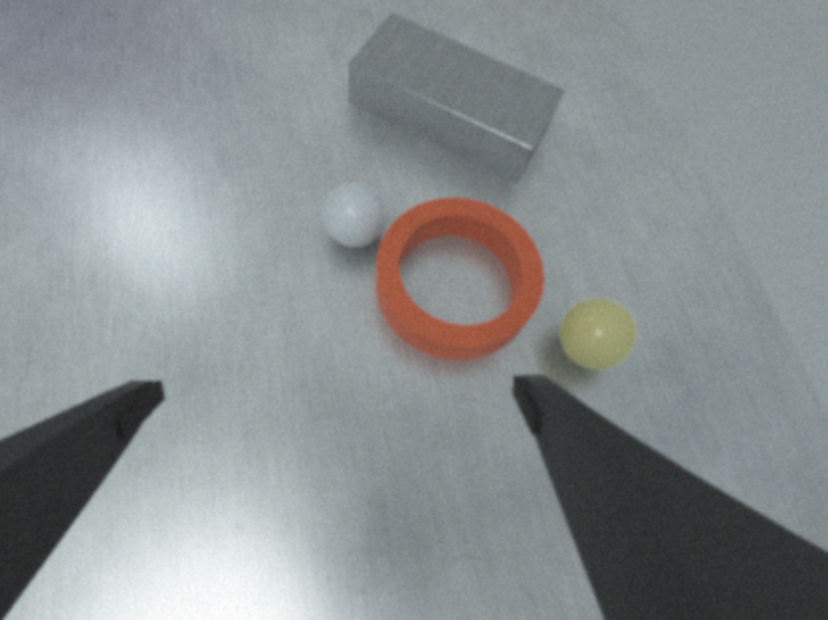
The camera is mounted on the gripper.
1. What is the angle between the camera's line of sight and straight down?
About 26°.
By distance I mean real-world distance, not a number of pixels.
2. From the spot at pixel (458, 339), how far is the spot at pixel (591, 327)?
About 74 millimeters.
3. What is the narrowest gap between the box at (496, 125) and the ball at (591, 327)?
About 107 millimeters.
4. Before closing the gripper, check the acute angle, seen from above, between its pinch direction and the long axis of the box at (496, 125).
About 29°.
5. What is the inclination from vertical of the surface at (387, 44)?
About 90°.
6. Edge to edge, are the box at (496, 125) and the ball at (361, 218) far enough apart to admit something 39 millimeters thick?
Yes.
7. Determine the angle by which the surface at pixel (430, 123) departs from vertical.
About 0°.
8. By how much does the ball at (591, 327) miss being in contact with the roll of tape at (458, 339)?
About 17 millimeters.
